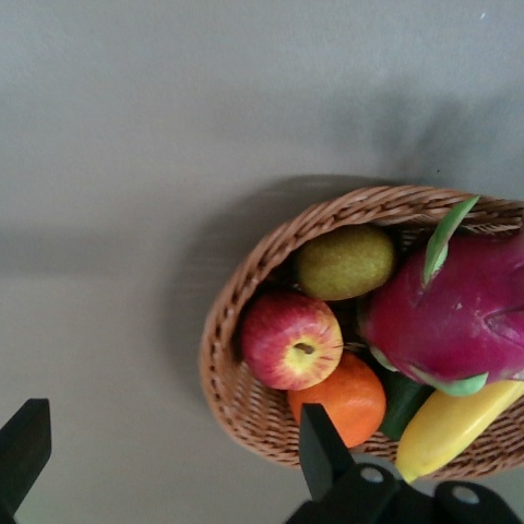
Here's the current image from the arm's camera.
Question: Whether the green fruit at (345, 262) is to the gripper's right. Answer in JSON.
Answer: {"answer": true}

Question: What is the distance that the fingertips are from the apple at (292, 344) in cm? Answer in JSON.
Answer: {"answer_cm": 14}

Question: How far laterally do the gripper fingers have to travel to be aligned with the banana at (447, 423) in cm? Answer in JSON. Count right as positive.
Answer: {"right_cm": 18}

